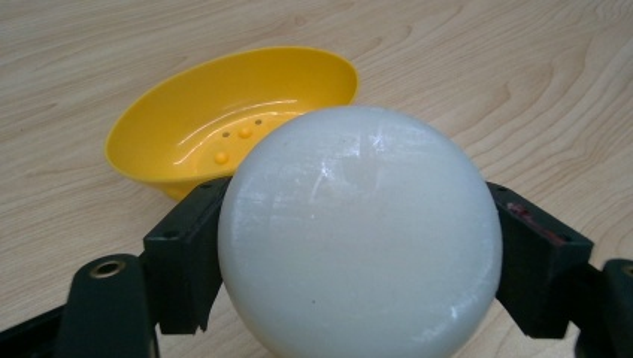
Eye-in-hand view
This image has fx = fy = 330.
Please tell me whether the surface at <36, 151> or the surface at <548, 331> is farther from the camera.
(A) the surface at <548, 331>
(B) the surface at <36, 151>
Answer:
(B)
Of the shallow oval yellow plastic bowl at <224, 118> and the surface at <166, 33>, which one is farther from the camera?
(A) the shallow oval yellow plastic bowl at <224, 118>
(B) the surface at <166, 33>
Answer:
(B)
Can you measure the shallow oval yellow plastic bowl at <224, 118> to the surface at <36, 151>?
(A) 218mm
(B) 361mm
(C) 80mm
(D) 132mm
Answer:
(D)
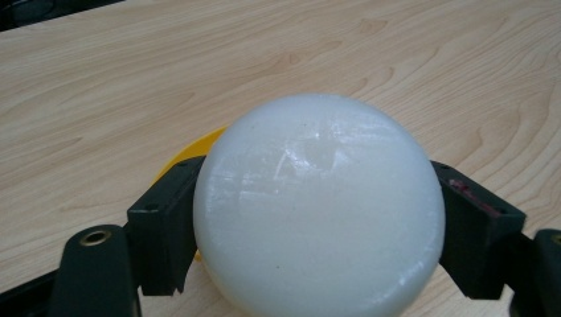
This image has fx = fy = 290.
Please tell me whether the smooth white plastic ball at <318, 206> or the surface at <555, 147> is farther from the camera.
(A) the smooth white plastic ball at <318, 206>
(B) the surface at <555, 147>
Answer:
(B)
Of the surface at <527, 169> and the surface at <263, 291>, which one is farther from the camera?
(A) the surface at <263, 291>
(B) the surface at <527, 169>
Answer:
(B)
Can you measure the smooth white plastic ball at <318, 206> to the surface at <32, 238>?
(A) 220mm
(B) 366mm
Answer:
(A)
